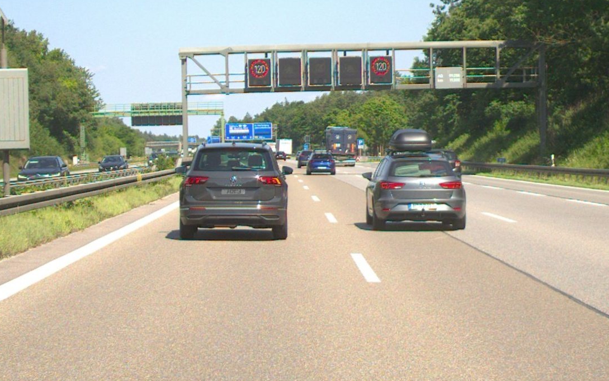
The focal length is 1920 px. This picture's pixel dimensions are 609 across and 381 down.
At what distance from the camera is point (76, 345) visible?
14803mm

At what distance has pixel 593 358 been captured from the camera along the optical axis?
14.1 m

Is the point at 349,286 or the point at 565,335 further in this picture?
the point at 349,286

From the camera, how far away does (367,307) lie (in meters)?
18.6

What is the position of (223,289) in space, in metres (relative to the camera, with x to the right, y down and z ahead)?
(-0.88, 1.07, 20.83)

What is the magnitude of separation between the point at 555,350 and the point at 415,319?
2807mm

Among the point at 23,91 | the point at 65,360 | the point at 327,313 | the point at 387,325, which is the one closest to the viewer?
the point at 65,360

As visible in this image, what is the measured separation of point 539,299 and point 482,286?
1968 mm

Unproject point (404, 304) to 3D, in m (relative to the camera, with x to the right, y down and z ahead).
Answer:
(0.99, 1.12, 18.94)

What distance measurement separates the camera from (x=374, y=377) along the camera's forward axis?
42.3 feet

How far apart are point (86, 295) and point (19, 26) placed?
21535 millimetres

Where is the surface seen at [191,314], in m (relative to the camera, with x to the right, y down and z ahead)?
(-1.04, 1.13, 17.57)

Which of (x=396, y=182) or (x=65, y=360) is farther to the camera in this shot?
(x=396, y=182)

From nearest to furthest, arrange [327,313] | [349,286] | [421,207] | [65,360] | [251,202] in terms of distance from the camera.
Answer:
1. [65,360]
2. [327,313]
3. [349,286]
4. [251,202]
5. [421,207]

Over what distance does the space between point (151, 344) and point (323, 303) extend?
4224 mm

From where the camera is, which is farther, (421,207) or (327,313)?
(421,207)

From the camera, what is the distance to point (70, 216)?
33.2 m

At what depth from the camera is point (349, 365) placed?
13.5 metres

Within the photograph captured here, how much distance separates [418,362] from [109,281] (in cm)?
865

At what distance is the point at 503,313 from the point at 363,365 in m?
4.43

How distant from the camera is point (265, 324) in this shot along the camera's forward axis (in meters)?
16.7

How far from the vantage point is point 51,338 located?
50.6 ft

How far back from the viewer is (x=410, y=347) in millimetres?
14790
